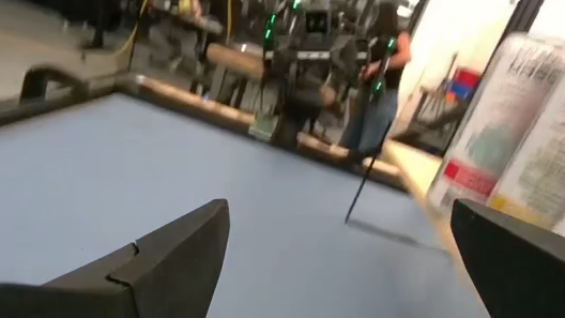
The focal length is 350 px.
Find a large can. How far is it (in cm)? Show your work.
Location: (525, 66)
Opposite edges: (449, 211), (541, 38)
Span in pixels = sqrt((541 - 449)^2 + (211 - 38)^2) = 196 px
Real span: about 15.1 cm
Distance = focal length * real span / span in pixels = 350 * 15.1 / 196 = 27.0 cm
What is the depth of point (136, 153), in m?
0.55
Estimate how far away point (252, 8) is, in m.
3.86
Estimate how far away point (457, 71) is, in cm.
427.9
